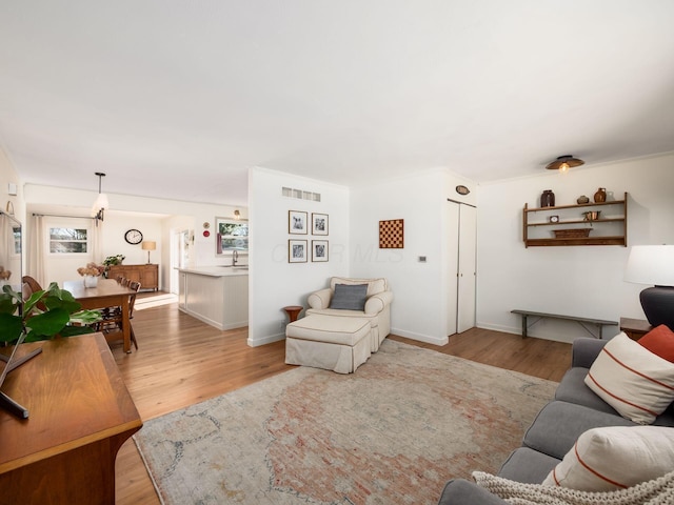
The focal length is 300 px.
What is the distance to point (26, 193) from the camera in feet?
16.0

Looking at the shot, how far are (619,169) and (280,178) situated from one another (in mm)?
4330

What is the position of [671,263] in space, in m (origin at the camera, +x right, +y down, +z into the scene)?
(2.56, 0.08, 2.31)

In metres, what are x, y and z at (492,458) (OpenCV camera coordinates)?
(0.97, 1.28, 1.88)

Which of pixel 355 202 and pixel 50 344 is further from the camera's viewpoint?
pixel 355 202

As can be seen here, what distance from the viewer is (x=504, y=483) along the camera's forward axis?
2.88ft

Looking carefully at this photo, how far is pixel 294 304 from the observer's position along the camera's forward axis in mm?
4520

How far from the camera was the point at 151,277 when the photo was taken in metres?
8.65

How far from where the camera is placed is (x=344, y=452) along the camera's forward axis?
1.95 metres

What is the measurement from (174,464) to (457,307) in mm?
3904

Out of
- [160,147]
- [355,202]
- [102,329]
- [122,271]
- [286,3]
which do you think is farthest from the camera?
[122,271]

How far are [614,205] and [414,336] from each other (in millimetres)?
3034

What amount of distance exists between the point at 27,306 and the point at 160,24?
59.1 inches

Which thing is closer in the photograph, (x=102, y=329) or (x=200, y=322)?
(x=102, y=329)

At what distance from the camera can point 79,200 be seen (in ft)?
17.4

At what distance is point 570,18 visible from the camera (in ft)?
4.75

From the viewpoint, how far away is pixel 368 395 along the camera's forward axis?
2697 mm

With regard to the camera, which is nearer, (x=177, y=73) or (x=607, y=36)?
(x=607, y=36)

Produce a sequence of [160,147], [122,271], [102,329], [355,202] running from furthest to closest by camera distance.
[122,271] > [355,202] > [102,329] > [160,147]

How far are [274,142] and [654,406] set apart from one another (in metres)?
3.29

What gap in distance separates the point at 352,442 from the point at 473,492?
150cm

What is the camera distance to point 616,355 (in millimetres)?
1708

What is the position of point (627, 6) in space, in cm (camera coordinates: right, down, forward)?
(133, -113, 138)
